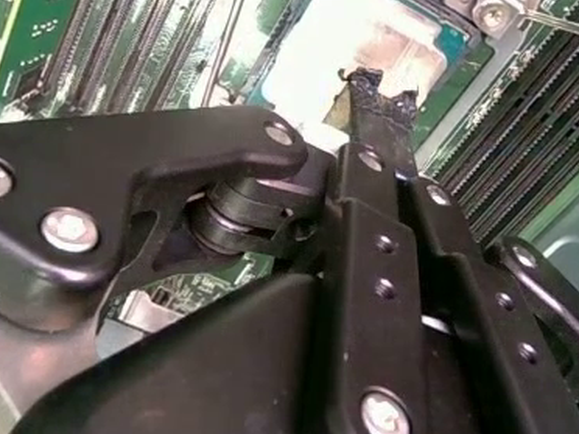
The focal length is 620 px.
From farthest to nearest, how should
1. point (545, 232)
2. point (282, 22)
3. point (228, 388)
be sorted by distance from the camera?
1. point (545, 232)
2. point (282, 22)
3. point (228, 388)

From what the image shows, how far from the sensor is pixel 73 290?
2.67 inches

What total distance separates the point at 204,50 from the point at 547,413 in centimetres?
13.7

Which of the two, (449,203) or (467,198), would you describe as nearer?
(449,203)

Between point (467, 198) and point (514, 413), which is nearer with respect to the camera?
point (514, 413)

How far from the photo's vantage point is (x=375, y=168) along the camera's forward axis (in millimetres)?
119

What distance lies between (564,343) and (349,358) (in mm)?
56

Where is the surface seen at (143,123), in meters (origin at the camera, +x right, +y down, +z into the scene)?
(-0.023, -0.015, 0.096)

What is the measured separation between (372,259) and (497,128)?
117 mm

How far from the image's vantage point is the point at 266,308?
8.1cm

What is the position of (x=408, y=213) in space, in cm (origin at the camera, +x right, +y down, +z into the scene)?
(2.3, -0.1, 12.0)

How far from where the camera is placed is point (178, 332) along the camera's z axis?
0.238ft

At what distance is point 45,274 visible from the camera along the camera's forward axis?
6.6cm

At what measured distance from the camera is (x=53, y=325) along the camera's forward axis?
0.07m

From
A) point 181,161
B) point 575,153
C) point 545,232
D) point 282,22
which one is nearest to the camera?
point 181,161

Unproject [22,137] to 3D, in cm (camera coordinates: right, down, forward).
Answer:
(-3.4, -1.0, 8.0)

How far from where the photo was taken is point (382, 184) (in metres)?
0.12

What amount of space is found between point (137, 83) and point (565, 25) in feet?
0.40

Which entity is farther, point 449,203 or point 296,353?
point 449,203

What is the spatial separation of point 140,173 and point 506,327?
5.6cm

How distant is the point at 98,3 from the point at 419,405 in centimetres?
14.5

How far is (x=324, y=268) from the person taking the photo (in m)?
0.09

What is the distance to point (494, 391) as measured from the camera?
80mm
